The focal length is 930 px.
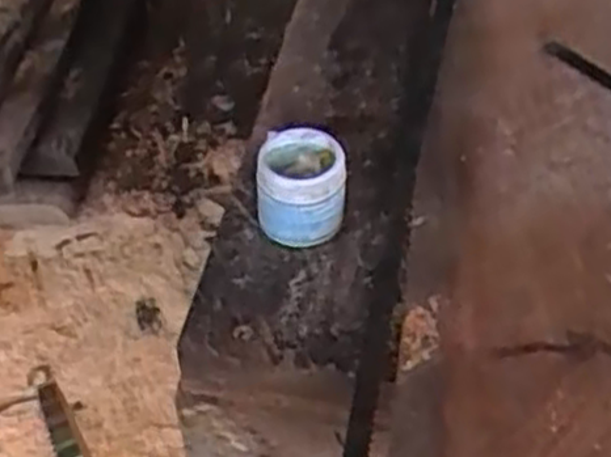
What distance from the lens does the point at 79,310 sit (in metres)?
1.73

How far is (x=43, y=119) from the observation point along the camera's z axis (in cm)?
187.0

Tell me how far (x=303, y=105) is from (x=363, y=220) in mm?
157

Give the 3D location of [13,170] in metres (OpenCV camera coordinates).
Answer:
(-0.553, -0.109, 1.766)

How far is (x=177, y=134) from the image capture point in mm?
2030

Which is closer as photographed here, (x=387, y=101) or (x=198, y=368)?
(x=198, y=368)

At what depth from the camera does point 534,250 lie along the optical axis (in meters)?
0.67

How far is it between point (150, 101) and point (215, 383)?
1460 millimetres

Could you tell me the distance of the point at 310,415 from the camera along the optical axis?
72.3 centimetres

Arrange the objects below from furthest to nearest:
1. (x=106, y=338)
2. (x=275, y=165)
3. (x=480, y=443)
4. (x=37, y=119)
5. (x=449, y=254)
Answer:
1. (x=37, y=119)
2. (x=106, y=338)
3. (x=275, y=165)
4. (x=449, y=254)
5. (x=480, y=443)

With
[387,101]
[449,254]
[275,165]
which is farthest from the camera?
[387,101]

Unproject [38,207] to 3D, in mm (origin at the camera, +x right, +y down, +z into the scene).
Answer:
(-527, -41, 1834)

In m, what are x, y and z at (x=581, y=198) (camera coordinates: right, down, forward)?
(0.209, -0.022, 0.711)

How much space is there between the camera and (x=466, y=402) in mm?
577

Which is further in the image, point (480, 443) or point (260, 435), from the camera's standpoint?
point (260, 435)

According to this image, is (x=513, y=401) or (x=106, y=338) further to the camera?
(x=106, y=338)

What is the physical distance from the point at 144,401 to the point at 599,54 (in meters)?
1.04

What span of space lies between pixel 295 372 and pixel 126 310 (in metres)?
1.11

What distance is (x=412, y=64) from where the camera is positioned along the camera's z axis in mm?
880

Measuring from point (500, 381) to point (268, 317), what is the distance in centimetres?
19.5

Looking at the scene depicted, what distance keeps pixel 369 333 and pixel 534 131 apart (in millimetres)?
237

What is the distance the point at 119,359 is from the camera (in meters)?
1.64

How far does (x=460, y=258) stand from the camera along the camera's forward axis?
2.200 feet
